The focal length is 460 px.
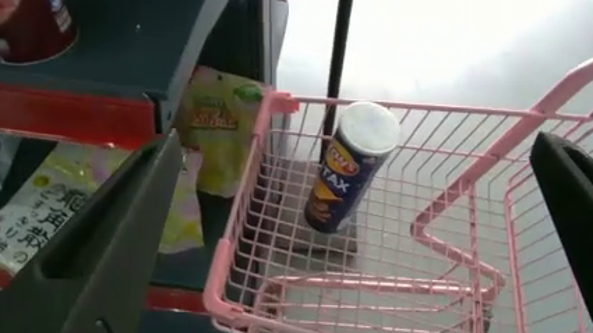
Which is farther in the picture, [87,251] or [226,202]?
[226,202]

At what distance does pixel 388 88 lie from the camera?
5.550 feet

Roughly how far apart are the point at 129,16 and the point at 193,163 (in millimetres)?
240

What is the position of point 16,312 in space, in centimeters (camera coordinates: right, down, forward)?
(-4.1, 2.2, 7.0)

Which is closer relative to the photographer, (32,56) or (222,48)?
(32,56)

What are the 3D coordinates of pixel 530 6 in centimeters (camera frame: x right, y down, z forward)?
(106.5, -72.9, 202.3)

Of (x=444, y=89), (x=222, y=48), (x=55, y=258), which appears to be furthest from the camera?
(x=444, y=89)

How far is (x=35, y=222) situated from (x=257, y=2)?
455 millimetres

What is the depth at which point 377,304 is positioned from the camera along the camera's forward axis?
1167mm

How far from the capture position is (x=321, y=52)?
1751 millimetres

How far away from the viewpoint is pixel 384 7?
76.67 inches

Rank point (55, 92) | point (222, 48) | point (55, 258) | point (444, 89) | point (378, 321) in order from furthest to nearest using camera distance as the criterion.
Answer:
point (444, 89) → point (378, 321) → point (222, 48) → point (55, 92) → point (55, 258)

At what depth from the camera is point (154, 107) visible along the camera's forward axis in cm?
32.8

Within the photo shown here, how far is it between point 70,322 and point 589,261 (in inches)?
3.79

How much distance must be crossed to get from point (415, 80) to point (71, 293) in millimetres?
1762

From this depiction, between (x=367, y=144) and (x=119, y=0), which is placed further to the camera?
(x=367, y=144)

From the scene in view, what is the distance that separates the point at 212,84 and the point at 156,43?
0.31 metres

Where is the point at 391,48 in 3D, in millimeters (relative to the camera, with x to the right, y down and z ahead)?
(380, -473, 1813)

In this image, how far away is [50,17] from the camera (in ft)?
1.05

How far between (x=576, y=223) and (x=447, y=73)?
178.5cm

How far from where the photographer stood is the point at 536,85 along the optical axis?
68.58 inches

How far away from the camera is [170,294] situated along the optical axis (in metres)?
0.68

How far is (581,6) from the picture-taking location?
2054mm
